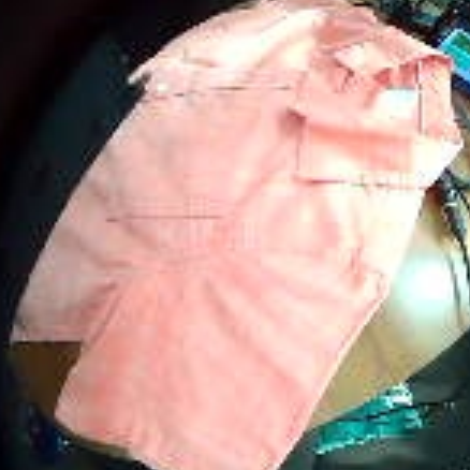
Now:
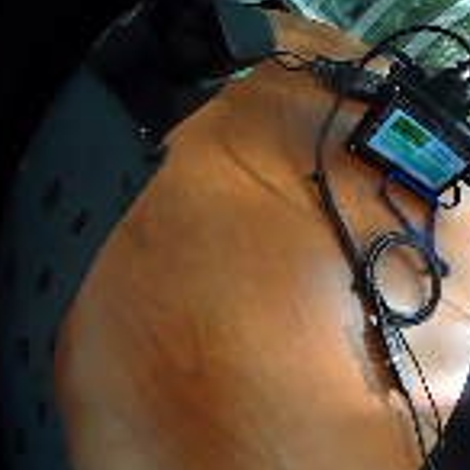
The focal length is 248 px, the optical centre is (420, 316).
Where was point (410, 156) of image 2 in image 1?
[469, 67]
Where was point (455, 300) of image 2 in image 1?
out of view
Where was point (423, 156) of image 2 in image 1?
out of view
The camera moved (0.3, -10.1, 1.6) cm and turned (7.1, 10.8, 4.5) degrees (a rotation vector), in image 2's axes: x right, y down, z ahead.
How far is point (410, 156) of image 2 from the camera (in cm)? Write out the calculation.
In image 1: (469, 67)
Lens distortion: too large to triangulate
Depth ≈ 22.7 cm
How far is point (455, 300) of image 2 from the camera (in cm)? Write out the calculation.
In image 1: out of view, so can't triangulate
Depth ≈ 28.1 cm
